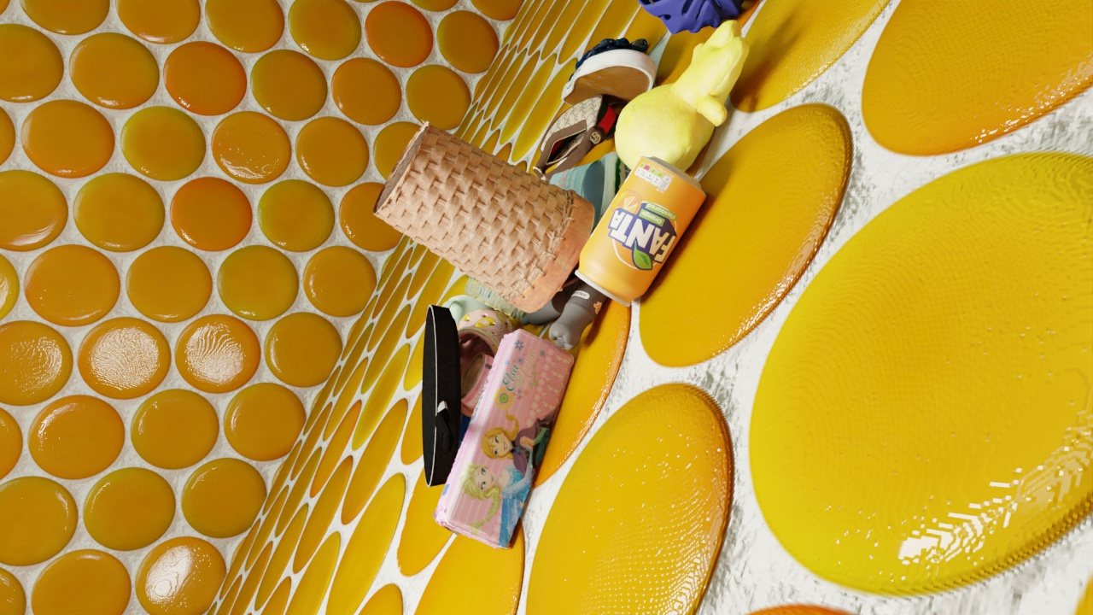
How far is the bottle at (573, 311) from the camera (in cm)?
88.8
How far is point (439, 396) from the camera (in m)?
0.90
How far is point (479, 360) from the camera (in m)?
1.03
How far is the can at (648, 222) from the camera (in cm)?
80.3
